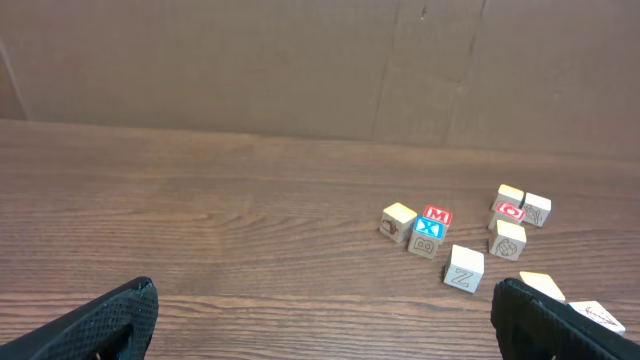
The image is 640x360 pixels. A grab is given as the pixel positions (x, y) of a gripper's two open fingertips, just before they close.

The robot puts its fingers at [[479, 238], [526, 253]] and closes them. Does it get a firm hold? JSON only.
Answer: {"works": true}

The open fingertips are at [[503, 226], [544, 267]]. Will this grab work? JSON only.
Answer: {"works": false, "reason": "slips"}

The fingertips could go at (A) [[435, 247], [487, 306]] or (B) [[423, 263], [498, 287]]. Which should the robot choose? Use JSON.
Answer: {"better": "B", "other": "blocked"}

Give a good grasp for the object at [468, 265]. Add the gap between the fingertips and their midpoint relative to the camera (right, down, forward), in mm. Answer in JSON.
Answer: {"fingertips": [[434, 265], [486, 284]], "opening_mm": 53, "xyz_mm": [144, 97, 335]}

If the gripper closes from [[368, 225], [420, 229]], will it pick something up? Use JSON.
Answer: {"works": false, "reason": "finger_hits_object"}

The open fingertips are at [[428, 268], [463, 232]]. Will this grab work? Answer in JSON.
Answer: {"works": false, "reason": "slips"}

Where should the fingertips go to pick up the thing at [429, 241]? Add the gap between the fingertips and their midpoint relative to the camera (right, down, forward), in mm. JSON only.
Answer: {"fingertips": [[376, 219], [449, 244]], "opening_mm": 88, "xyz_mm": [109, 61, 390]}

